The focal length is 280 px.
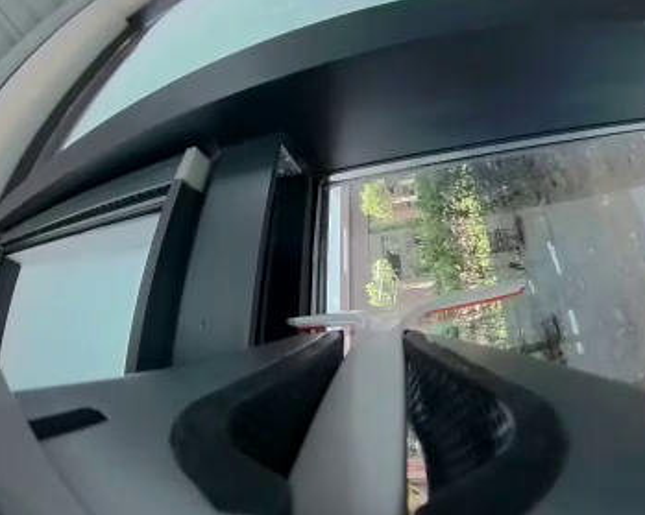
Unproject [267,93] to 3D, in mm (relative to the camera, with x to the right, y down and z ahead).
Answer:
(-43, -114, 177)

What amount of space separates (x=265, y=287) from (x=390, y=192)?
16.3 centimetres

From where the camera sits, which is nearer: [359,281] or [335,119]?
[335,119]

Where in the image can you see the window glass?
[618, 237]

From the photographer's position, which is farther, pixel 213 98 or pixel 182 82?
pixel 182 82

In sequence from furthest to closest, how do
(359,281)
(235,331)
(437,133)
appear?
(359,281) → (437,133) → (235,331)

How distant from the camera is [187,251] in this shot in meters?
0.208

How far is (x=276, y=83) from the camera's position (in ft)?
0.557

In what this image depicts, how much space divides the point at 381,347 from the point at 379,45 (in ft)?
0.563

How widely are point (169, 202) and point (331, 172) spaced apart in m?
0.148

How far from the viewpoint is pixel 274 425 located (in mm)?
81

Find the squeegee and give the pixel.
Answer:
[350,475]

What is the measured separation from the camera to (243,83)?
0.180m

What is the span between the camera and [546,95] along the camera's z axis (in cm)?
14.8

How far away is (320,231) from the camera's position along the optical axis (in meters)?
0.269

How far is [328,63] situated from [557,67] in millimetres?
167

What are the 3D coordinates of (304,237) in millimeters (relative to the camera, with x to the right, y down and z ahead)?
(-16, -17, 247)

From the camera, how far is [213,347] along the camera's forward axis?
171mm

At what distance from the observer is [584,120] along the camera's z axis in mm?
163
